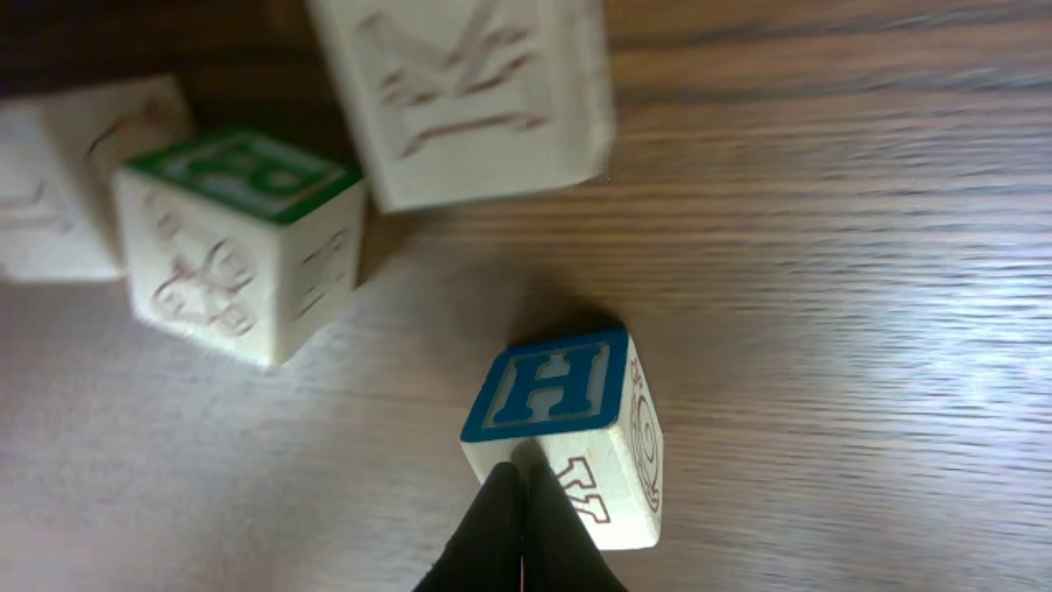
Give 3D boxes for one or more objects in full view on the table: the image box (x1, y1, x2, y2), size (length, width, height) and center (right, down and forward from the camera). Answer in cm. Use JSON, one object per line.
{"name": "white wooden block", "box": [117, 128, 365, 367], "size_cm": [3.1, 3.1, 3.2], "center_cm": [-4.9, -1.2, 10.1]}

